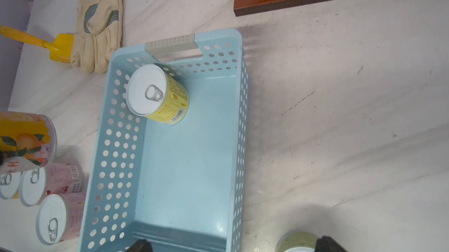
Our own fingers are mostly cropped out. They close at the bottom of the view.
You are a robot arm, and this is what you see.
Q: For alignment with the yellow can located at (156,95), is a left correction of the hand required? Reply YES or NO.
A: YES.
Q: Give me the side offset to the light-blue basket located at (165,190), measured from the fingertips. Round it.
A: 11 cm to the left.
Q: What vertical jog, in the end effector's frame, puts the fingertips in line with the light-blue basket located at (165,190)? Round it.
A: 12 cm down.
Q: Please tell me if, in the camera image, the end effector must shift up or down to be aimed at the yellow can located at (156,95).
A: Up.
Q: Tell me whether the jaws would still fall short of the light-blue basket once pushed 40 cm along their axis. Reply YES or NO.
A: NO.
